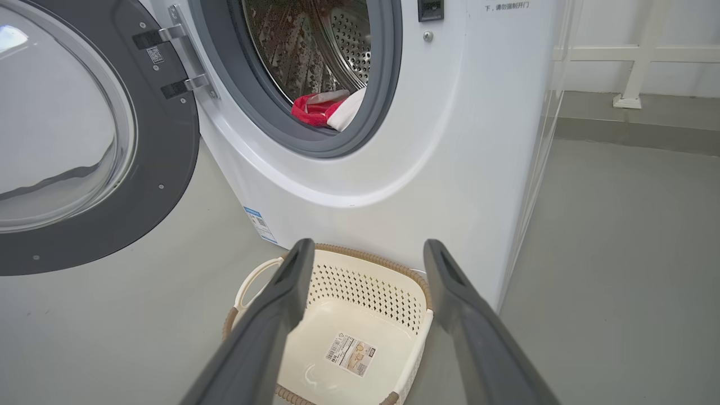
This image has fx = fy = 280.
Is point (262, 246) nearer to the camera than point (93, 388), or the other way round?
Point (93, 388)
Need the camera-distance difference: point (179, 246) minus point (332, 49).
180 millimetres
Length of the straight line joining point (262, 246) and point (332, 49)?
510 millimetres
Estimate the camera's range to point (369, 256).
452 millimetres
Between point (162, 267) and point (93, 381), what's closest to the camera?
Point (93, 381)
